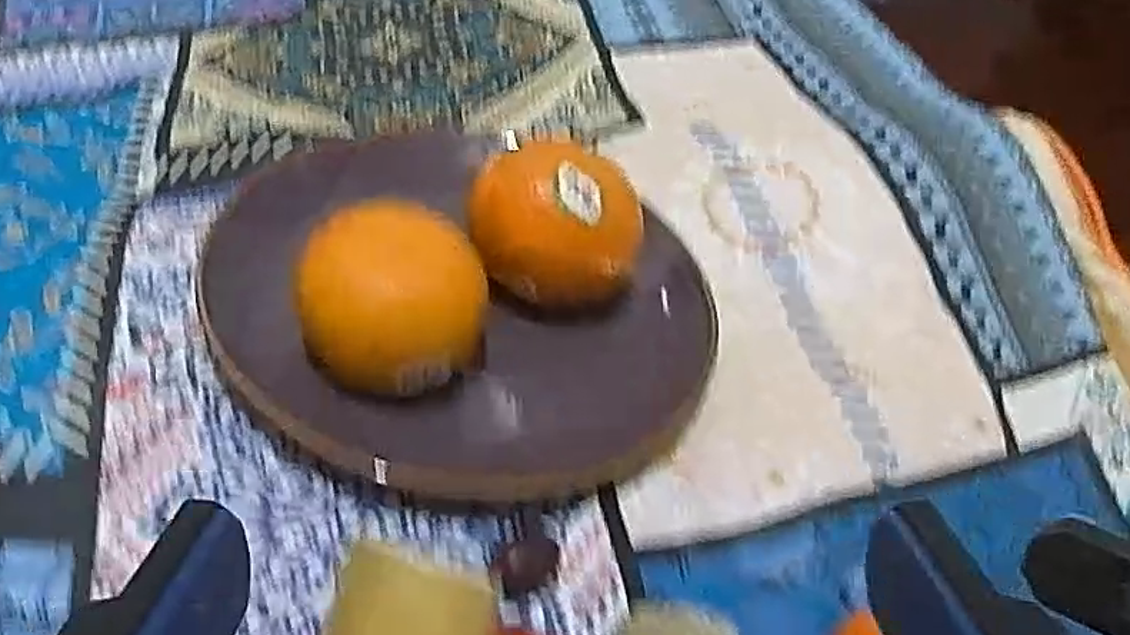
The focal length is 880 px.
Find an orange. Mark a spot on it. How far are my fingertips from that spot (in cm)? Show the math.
Where the fingertips would meet: pixel (560, 503), depth ≈ 13.1 cm
Orange: pixel (555, 212), depth ≈ 31.0 cm
Forward = object depth − fingertip depth = 31.0 − 13.1 = 17.9 cm
Right of the fingertips ≈ -0.2 cm
Down from the fingertips ≈ -5.7 cm
Total distance = √(forward² + right² + down²) = √(17.9² + (-0.2)² + (-5.7)²) = 18.8 cm
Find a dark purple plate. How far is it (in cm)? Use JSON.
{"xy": [570, 406], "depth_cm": 30.3}
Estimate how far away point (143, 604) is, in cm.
8.5
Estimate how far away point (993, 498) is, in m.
0.30
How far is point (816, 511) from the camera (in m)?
0.29
